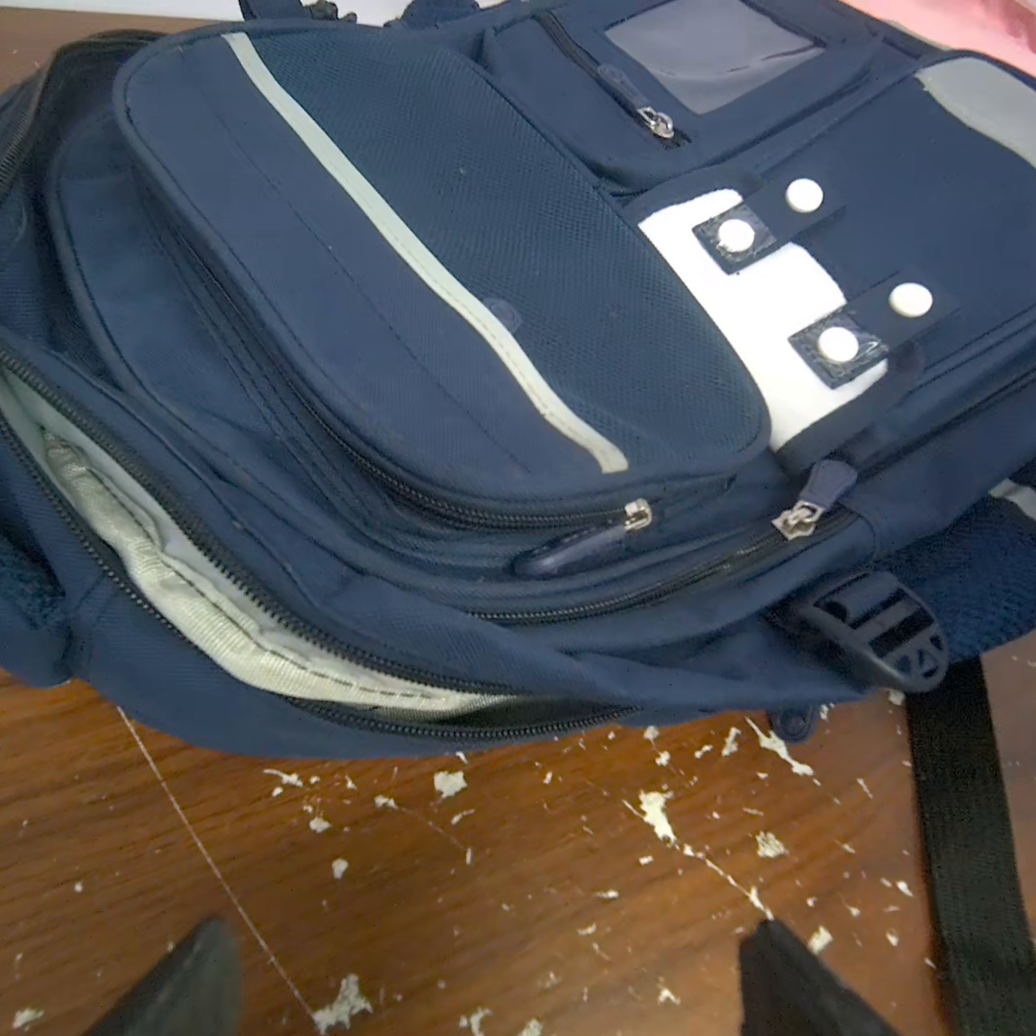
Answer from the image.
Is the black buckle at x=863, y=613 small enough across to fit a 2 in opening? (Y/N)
Y
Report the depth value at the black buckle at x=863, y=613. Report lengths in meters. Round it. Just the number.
0.17
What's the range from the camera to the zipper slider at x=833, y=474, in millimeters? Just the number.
165
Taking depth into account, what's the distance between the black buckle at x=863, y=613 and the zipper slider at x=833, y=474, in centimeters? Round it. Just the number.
4
